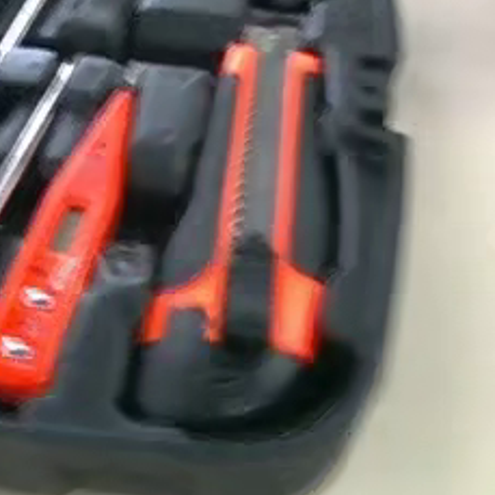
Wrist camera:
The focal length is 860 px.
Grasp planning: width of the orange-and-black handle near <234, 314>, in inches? 1.4 in
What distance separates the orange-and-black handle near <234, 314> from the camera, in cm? 18.3 cm
